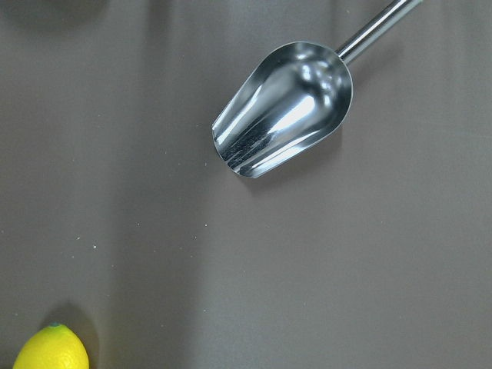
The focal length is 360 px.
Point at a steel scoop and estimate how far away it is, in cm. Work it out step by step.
Pixel: (284, 107)
Endpoints: (286, 44), (349, 107)
Apparent span = √((349 − 286)² + (107 − 44)²) = 89 px
True span ≈ 8.4 cm
Depth = focal length × true span / apparent span = 360 × 8.4 / 89 = 34.0 cm
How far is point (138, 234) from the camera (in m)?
0.37
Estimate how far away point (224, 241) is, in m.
0.36
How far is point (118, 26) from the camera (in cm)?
38.3
